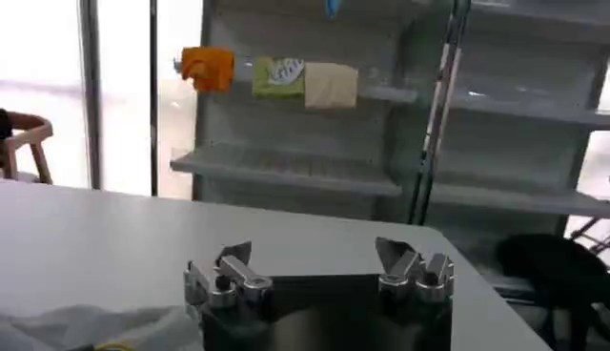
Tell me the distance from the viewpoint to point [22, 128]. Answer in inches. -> 65.3 in
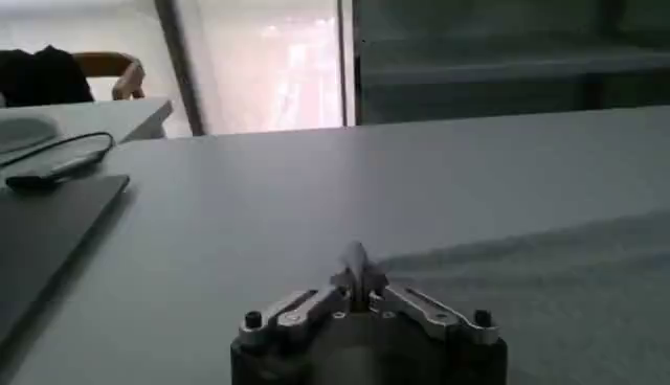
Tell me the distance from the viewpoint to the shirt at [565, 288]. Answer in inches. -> 8.4 in
